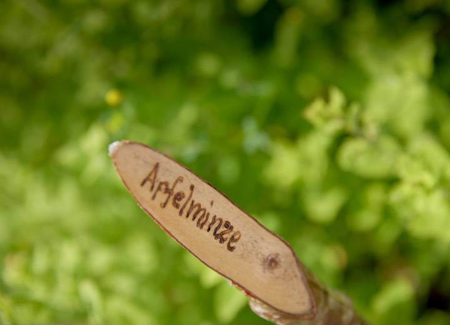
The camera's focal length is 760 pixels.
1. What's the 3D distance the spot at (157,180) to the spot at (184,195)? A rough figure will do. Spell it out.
one centimetre
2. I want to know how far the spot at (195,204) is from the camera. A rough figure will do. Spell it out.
twenty-six centimetres
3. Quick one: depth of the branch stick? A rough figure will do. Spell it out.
twenty-six centimetres
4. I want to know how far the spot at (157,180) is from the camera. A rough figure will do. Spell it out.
twenty-six centimetres
